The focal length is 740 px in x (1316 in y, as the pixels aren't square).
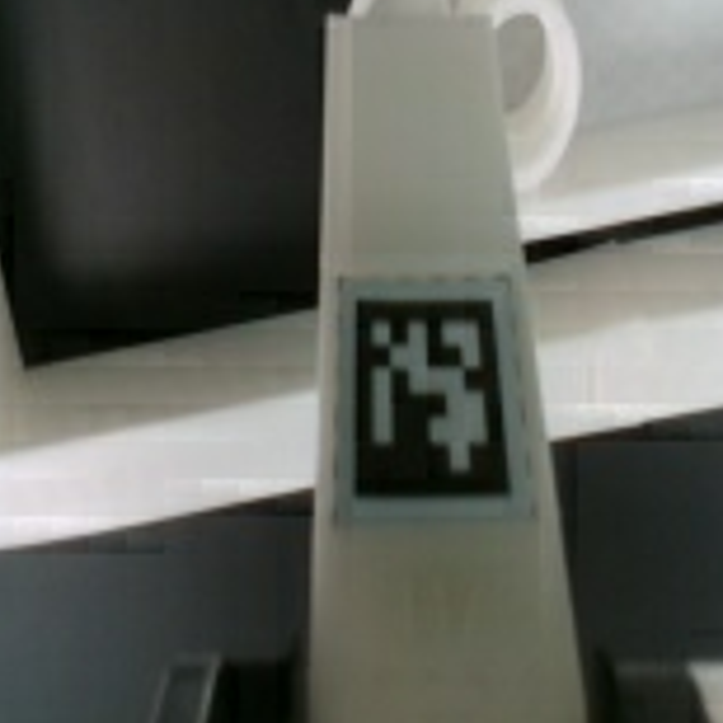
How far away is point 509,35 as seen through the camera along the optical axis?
0.219 meters

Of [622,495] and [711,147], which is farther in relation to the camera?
[622,495]

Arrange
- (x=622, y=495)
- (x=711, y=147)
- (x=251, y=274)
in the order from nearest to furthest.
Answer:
1. (x=711, y=147)
2. (x=251, y=274)
3. (x=622, y=495)

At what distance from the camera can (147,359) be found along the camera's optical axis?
25.2 centimetres

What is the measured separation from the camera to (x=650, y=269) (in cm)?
23.2

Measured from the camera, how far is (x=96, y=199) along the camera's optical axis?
24.1 centimetres

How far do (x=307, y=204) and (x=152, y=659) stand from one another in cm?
12.7

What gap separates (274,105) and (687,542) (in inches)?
7.00

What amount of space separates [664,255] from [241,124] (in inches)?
5.38

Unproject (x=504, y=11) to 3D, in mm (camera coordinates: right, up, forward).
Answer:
(38, 52, 194)

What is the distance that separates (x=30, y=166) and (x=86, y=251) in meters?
0.022

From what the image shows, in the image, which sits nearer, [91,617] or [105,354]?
[105,354]

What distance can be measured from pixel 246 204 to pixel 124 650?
0.394 feet

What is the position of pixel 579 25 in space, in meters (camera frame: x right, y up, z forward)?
(0.066, 0.057, 0.219)

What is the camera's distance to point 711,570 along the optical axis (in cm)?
28.1

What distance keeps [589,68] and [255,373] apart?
117 mm

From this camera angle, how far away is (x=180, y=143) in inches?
9.26

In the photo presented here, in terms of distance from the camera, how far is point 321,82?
0.749ft

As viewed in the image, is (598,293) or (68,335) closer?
(598,293)

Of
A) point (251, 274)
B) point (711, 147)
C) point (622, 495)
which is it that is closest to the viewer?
point (711, 147)

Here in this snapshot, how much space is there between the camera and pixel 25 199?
242 millimetres

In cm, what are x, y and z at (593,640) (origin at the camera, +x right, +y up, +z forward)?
(9.2, -6.2, 29.1)

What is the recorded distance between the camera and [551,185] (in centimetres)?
21.4
